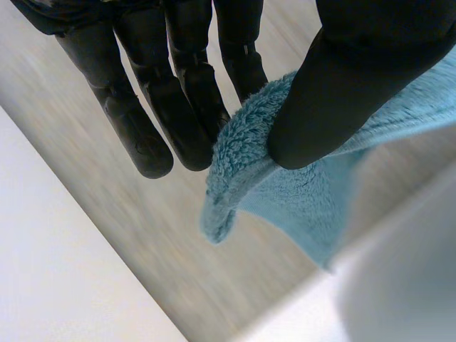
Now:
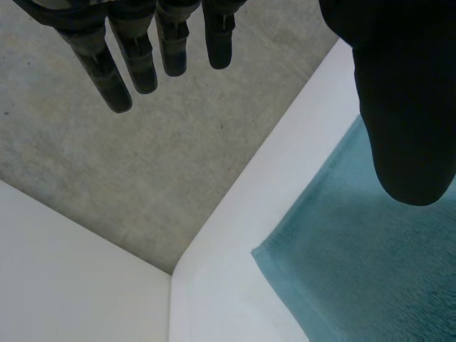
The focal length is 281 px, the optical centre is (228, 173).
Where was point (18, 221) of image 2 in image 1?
[90, 267]
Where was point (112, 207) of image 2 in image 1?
[175, 272]
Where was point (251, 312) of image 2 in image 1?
out of view
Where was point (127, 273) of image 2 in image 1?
out of view
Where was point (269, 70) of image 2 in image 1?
[377, 177]
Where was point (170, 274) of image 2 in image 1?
out of view
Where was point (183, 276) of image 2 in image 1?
out of view
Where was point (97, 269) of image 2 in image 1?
out of view
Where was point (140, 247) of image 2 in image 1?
[189, 324]
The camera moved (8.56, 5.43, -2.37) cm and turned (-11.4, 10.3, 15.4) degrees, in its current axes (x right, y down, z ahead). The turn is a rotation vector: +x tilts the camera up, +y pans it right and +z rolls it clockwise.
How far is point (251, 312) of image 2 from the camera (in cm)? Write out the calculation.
Same point in image 1: out of view, so can't triangulate
Depth ≈ 32.4 cm
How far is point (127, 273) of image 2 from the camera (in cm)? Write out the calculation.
Same point in image 1: out of view, so can't triangulate
Depth ≈ 56.2 cm
